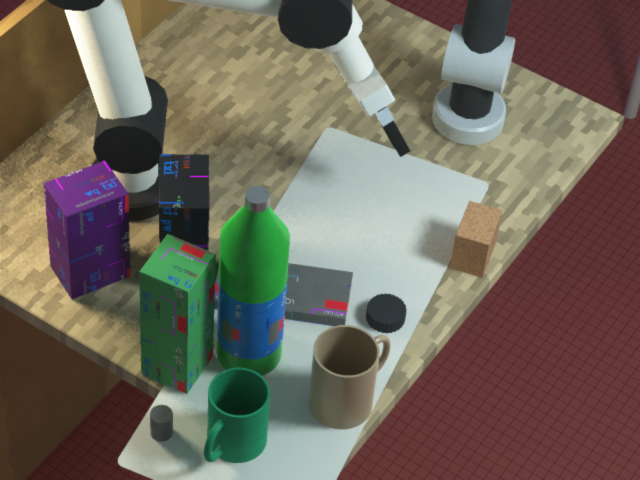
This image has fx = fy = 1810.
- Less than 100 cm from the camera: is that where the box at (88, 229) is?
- no
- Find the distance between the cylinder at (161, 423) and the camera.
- 230 cm
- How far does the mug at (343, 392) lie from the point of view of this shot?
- 230 cm
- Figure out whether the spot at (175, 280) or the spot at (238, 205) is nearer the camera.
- the spot at (175, 280)
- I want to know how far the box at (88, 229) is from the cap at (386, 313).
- 42 cm
